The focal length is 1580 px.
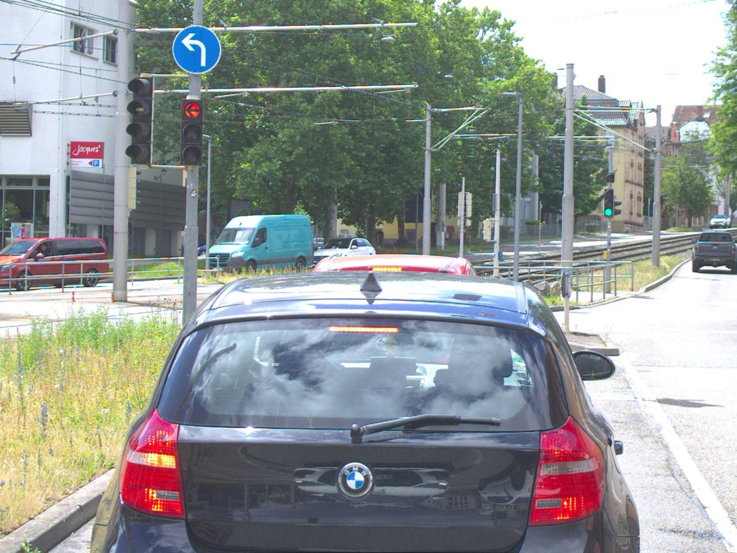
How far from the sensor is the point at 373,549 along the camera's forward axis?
170 inches

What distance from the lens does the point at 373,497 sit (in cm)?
438

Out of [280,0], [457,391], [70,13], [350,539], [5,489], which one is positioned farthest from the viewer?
[280,0]

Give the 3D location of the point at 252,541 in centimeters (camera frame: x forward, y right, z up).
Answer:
(443, -32, -74)

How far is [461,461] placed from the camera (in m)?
4.35

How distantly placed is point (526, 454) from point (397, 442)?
1.25 ft

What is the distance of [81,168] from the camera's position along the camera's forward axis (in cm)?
6906

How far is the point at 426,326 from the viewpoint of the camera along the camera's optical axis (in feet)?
15.8

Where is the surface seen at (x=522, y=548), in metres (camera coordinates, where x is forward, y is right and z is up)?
(4.39, 0.43, -0.75)

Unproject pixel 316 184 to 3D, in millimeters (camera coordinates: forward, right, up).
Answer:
(74186, -2458, 4283)

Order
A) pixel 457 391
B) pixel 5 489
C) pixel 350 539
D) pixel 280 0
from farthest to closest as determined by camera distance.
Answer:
pixel 280 0
pixel 5 489
pixel 457 391
pixel 350 539

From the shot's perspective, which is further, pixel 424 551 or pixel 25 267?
pixel 25 267

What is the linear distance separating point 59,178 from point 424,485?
218 feet

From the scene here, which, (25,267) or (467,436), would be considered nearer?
(467,436)

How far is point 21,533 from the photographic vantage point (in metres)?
7.69

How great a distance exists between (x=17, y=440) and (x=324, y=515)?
6.50 metres

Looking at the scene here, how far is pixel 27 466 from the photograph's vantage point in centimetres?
978

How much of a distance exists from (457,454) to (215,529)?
2.28 ft

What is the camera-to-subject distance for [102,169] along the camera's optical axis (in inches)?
2805

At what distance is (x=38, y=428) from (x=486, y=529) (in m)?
6.89

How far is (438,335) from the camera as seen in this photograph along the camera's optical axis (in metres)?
4.68

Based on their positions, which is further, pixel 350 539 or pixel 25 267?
pixel 25 267

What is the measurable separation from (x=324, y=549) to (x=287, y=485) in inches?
10.3
